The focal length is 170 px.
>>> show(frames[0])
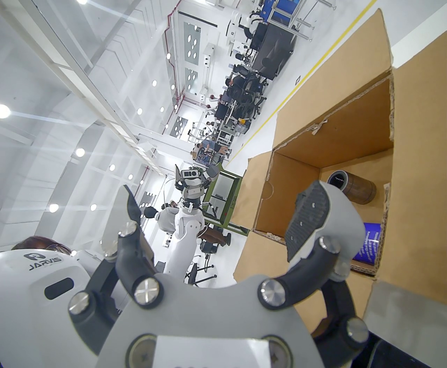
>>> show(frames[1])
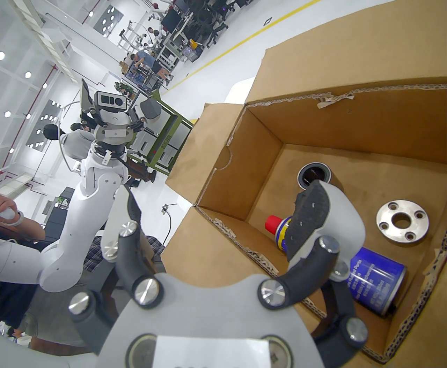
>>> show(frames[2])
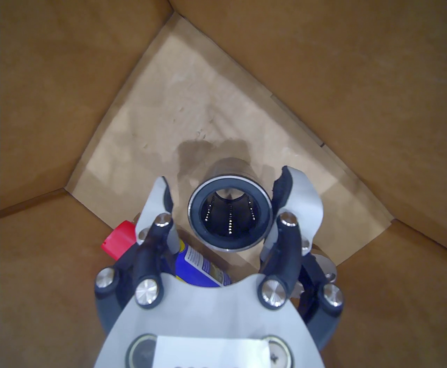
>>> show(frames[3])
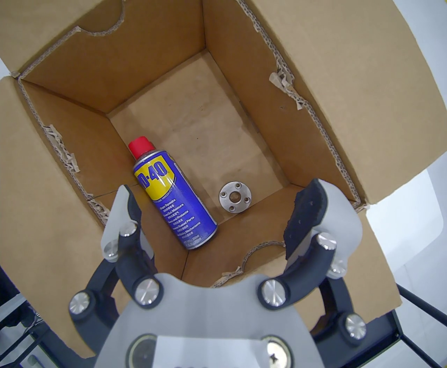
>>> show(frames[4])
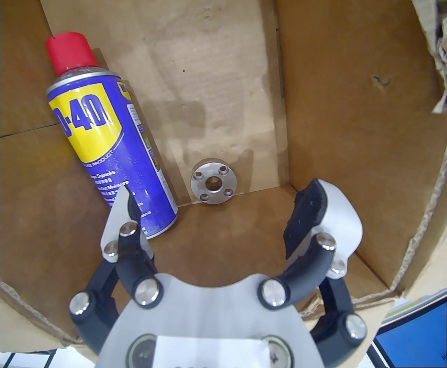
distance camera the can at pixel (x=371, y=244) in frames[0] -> 0.22 metres
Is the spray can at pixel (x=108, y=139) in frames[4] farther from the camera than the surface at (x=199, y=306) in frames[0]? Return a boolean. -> True
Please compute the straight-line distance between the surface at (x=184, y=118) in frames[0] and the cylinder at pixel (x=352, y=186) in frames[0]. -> 6.57 metres
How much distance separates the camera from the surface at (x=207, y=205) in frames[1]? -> 0.35 metres
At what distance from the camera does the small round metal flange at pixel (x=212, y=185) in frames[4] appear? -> 0.21 metres
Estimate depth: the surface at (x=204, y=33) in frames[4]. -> 0.15 metres
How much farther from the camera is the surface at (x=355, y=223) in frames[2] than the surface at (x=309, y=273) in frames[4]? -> 0.10 metres
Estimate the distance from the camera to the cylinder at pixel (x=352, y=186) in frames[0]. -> 0.29 metres
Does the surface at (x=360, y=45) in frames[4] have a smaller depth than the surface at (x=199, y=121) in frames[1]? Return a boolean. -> True
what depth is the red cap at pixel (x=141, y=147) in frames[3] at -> 0.26 metres
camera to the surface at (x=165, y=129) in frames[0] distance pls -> 6.55 metres
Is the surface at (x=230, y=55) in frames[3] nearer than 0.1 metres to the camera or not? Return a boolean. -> False
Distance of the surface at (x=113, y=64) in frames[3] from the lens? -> 0.21 metres
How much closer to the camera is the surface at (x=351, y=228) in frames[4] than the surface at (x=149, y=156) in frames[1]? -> 1.82 metres
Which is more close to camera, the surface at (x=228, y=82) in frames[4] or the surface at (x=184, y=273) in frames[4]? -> The surface at (x=184, y=273) in frames[4]
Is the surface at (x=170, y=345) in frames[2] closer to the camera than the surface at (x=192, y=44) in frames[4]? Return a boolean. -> True
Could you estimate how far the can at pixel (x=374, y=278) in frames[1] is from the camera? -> 0.17 metres
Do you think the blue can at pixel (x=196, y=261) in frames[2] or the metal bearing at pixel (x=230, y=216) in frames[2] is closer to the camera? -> The metal bearing
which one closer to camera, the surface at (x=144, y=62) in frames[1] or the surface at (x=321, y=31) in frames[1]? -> The surface at (x=321, y=31) in frames[1]
